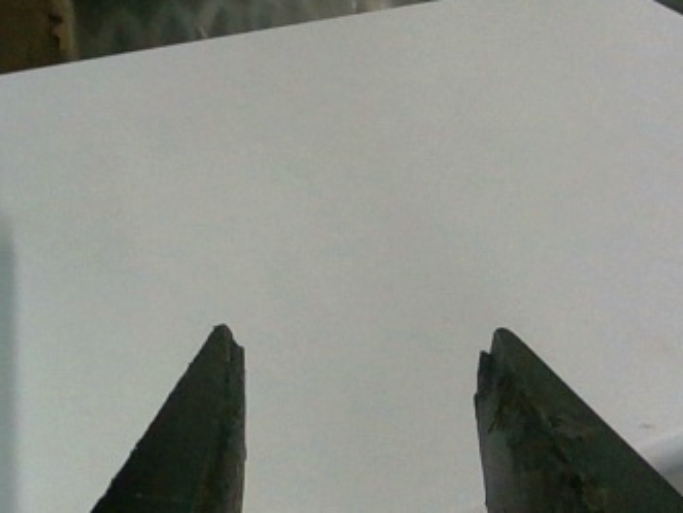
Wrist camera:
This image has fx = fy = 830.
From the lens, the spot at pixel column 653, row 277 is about 19.5 in away.
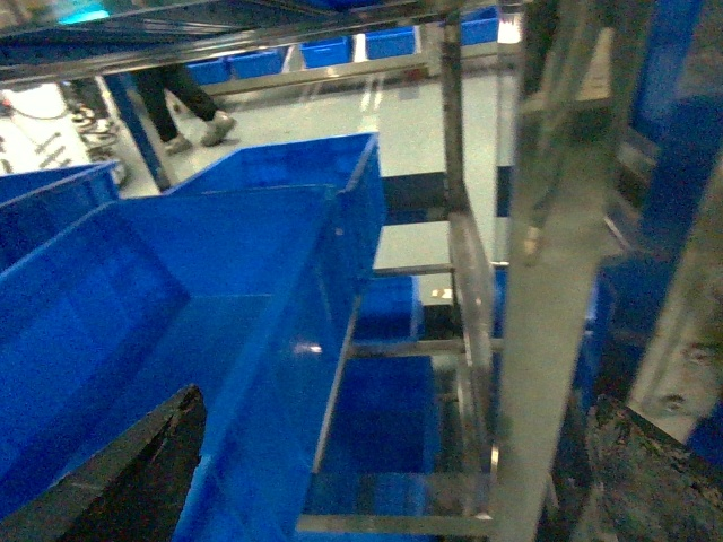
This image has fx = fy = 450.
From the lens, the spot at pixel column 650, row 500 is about 3.2 in away.
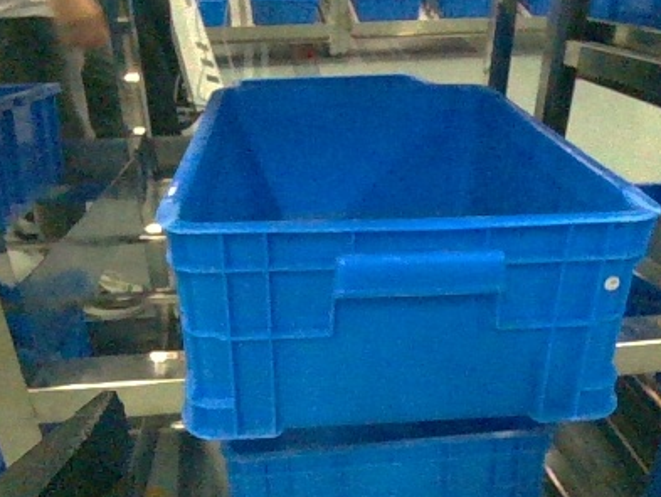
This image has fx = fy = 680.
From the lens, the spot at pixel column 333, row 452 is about 31.7 in away.
